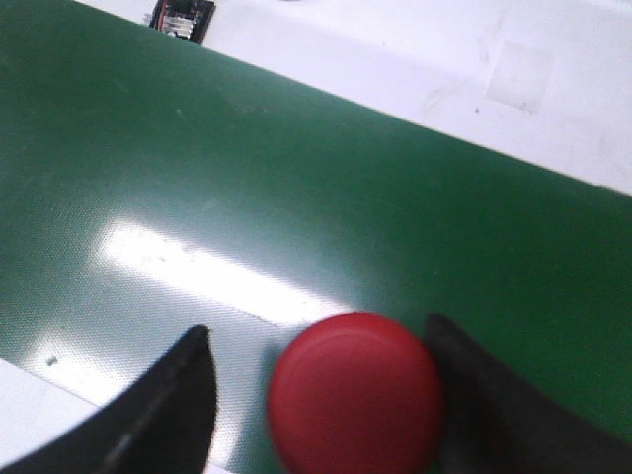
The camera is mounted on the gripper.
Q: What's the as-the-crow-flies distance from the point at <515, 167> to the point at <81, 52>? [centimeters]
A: Looks like 19.3 centimeters.
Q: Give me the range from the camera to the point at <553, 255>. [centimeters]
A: It's 18.5 centimeters away.
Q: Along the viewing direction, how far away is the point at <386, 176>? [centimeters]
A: It's 19.6 centimeters away.
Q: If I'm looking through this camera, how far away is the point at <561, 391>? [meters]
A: The camera is 0.173 meters from the point at <561, 391>.
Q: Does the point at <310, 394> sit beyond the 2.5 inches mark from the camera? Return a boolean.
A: true
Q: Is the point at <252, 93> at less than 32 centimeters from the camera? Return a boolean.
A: true
